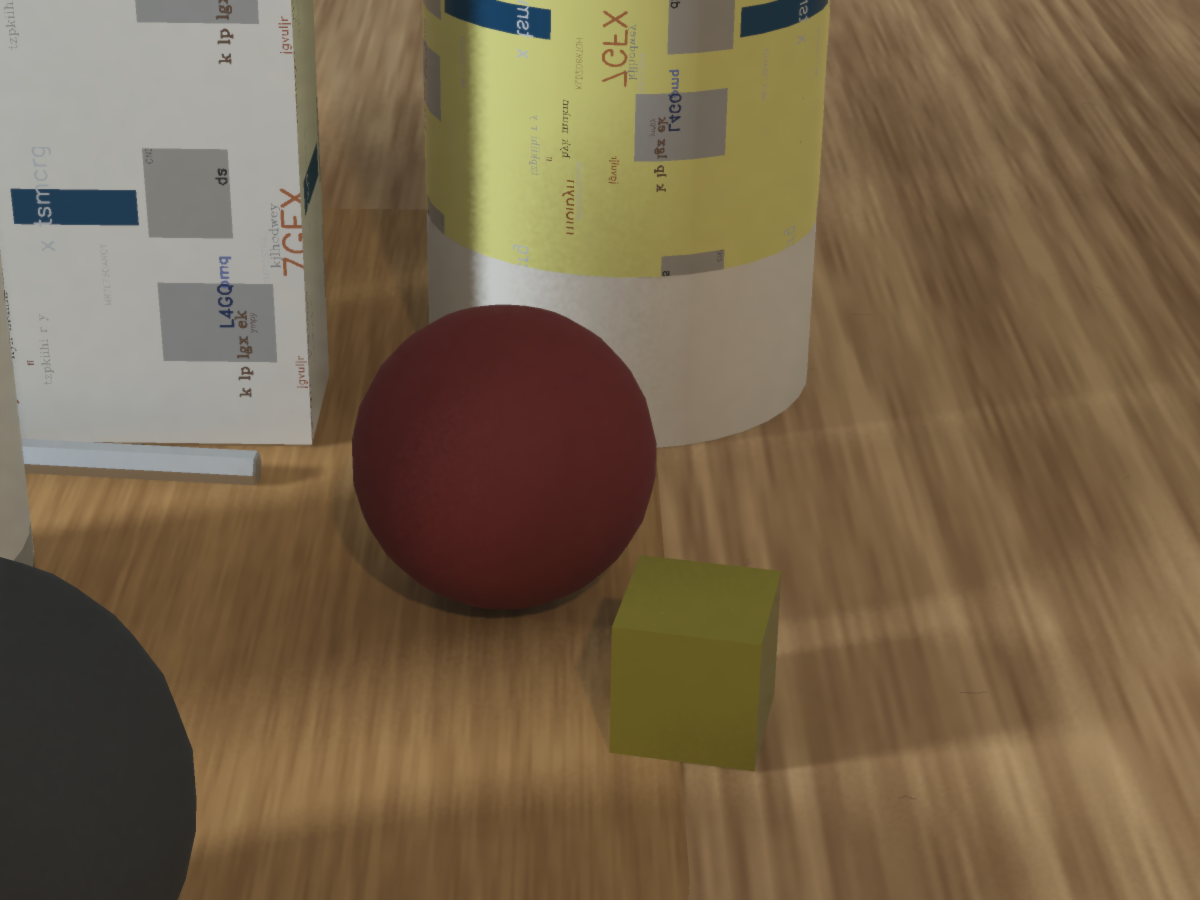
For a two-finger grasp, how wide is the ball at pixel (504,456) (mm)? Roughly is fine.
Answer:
55 mm
